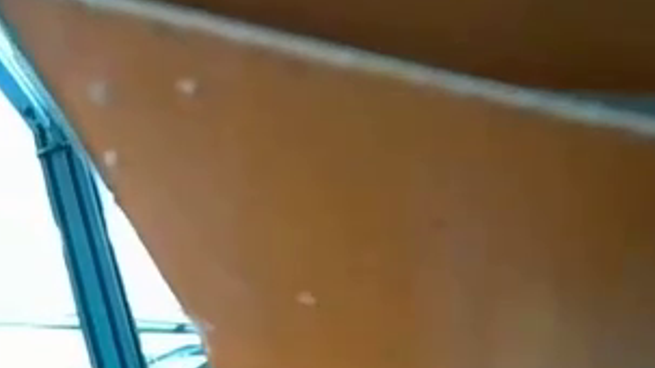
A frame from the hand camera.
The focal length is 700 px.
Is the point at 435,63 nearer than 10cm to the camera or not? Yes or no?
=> Yes
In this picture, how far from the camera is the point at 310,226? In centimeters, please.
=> 5.6cm
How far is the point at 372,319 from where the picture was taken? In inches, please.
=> 2.4in
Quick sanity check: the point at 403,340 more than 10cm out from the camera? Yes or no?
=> No
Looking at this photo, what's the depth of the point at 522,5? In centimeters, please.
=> 4.4cm
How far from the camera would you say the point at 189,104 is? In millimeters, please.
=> 52mm
